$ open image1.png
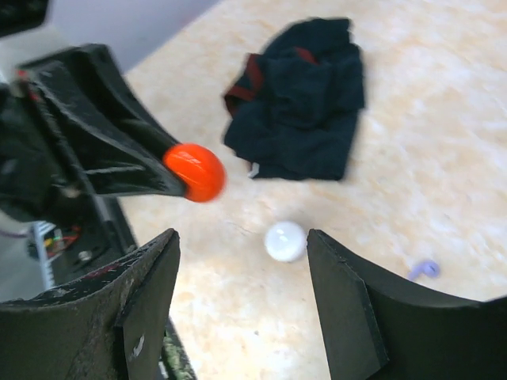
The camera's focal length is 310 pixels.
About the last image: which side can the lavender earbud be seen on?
right

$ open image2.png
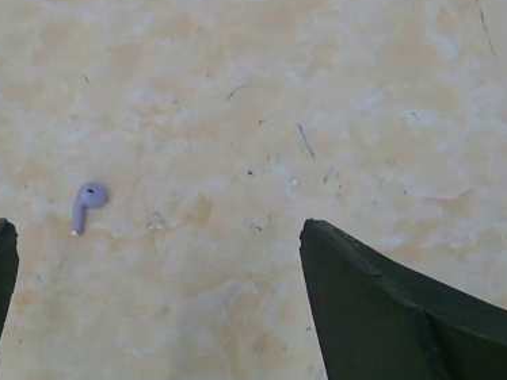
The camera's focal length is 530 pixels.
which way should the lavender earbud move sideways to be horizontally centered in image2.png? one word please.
right

